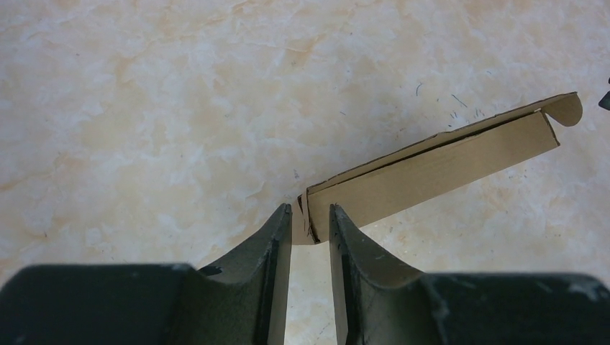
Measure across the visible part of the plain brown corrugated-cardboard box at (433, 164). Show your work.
Actual size: about 3.7 cm
Edge pixels: (423, 140), (444, 192)
Size in pixels = sqrt((444 - 423)^2 + (192 - 140)^2) = 56 px
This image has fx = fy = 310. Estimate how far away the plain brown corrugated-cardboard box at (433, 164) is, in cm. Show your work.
Distance from the camera = focal length * actual size / size in pixels = 310 * 3.7 / 56 = 20.5 cm
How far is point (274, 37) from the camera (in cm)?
36.9
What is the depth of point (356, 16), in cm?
39.4
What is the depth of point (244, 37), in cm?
36.3
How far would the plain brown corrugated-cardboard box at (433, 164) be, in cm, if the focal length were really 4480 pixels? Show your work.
Distance from the camera = focal length * actual size / size in pixels = 4480 * 3.7 / 56 = 296.0 cm
